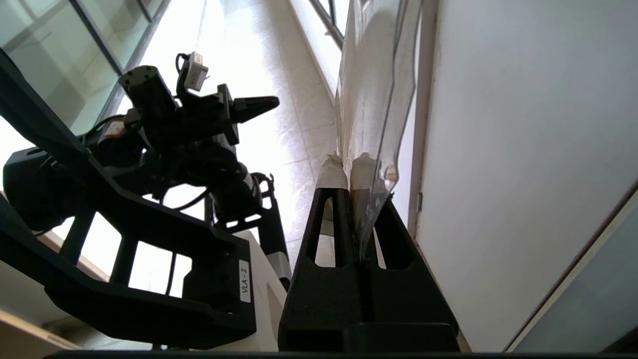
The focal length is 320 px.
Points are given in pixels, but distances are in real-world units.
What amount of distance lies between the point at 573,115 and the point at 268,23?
4477 mm

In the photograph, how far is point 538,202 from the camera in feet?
1.772

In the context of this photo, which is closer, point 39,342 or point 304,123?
point 39,342

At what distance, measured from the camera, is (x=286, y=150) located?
7.468 ft

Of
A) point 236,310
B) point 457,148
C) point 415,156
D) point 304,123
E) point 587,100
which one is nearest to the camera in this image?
point 236,310

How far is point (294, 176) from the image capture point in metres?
2.062

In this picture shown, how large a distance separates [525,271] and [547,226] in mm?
138

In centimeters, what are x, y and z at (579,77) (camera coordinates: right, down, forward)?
(32.0, -12.9, 40.2)

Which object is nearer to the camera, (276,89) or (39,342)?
(39,342)

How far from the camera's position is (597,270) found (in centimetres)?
17.6

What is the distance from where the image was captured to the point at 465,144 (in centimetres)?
72.0

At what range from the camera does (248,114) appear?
51.1cm

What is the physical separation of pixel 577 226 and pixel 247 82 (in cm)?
310.1

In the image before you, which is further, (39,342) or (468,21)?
(39,342)

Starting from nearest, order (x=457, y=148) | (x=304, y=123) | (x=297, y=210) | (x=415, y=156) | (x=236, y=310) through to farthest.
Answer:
(x=236, y=310) < (x=457, y=148) < (x=415, y=156) < (x=297, y=210) < (x=304, y=123)

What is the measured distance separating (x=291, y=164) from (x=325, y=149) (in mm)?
243

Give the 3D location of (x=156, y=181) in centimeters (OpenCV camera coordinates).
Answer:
(-25.2, 0.2, 49.0)

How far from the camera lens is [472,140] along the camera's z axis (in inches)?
27.00

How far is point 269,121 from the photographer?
2.590m

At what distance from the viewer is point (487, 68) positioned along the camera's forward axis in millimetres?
574

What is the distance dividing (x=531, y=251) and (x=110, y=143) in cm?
72.4

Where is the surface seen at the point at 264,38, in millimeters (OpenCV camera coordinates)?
(-710, -1749, 3979)

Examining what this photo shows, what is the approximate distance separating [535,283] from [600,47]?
43.0cm
